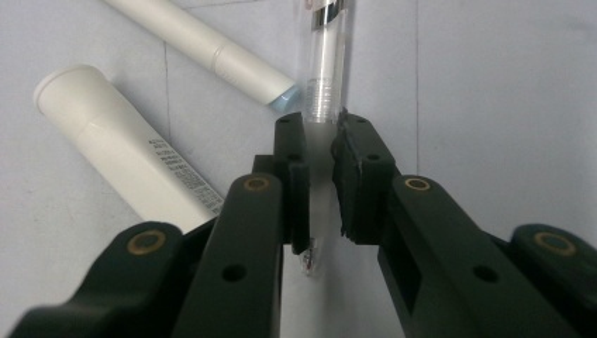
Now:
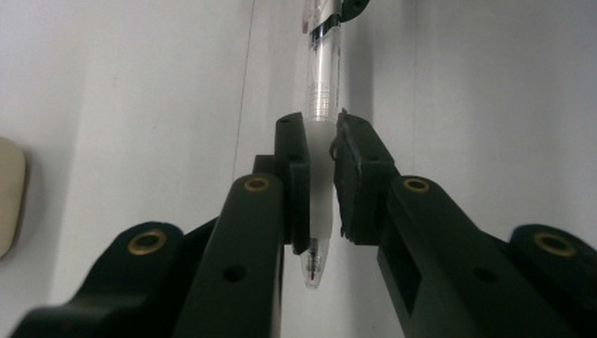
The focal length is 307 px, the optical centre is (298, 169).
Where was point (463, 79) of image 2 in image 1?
out of view
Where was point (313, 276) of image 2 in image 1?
moved
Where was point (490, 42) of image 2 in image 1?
out of view
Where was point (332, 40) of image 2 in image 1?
moved
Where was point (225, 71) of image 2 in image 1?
out of view
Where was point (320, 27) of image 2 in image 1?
moved
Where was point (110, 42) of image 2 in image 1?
out of view
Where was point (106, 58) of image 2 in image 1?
out of view
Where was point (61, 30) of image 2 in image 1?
out of view
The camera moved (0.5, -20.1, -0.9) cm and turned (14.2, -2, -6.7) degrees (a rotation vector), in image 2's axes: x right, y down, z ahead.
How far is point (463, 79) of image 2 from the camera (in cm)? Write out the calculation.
Same point in image 1: out of view, so can't triangulate
Depth ≈ 15.1 cm
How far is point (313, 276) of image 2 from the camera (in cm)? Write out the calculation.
Same point in image 1: it moved, so can't triangulate
Depth ≈ 10.9 cm
